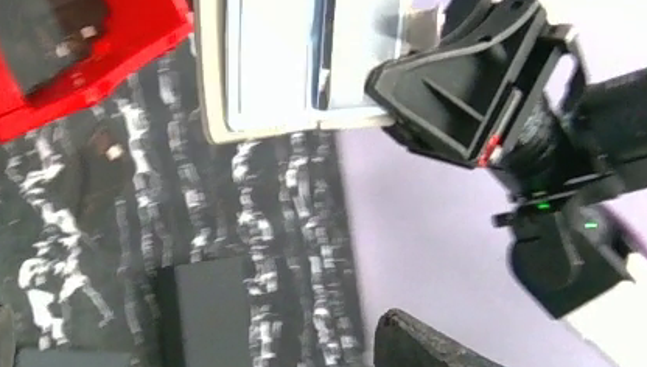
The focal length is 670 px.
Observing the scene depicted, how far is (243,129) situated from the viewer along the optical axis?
30.9 cm

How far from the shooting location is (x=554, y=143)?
0.47 m

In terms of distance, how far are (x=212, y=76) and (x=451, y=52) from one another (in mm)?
149

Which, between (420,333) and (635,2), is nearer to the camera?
(420,333)

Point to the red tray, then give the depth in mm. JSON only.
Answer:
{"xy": [42, 6], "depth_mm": 465}

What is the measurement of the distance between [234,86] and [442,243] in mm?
627

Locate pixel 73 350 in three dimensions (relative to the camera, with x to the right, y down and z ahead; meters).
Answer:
(-0.169, 0.113, 0.430)

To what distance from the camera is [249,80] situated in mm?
308

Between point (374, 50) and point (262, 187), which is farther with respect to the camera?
point (262, 187)

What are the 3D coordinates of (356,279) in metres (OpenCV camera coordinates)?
(0.042, 0.129, 0.914)

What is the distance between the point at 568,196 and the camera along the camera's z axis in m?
0.48

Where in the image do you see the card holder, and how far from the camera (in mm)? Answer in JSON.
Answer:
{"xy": [302, 22], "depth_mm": 329}

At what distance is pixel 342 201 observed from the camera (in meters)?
0.90

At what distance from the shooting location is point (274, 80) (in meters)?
0.32

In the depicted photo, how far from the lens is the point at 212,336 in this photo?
570 millimetres

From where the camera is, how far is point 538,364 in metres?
0.85

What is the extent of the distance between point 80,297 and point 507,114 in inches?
12.36

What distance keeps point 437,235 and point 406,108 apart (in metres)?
0.53

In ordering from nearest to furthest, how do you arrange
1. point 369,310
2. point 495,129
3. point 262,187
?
1. point 495,129
2. point 262,187
3. point 369,310
